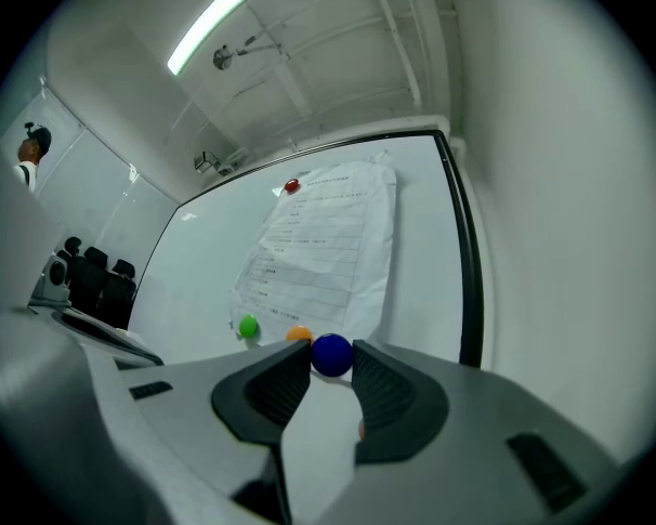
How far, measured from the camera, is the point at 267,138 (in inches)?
80.71

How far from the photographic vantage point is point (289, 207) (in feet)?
0.864

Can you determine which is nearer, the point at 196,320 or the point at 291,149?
the point at 196,320

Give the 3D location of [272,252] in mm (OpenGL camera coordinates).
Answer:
(-81, 14, -231)

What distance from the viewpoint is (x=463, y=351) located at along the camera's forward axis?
103 millimetres

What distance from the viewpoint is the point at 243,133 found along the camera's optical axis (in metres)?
2.093

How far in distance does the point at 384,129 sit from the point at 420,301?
1.481 metres

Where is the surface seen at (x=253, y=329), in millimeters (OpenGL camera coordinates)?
(-89, -81, -180)

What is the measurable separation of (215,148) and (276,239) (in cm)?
343.4

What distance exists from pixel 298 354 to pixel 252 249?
20.4cm

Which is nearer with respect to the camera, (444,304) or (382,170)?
(444,304)

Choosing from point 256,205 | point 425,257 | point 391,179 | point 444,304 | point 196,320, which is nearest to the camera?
point 444,304

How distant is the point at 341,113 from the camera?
1542mm

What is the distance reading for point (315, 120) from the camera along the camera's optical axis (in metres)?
1.688

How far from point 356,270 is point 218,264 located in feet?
0.853

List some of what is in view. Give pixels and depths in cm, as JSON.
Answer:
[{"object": "blue ball magnet", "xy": [330, 355], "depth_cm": 10.1}]

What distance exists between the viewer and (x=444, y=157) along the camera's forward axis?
18.9cm

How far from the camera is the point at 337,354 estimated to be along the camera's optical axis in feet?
0.332
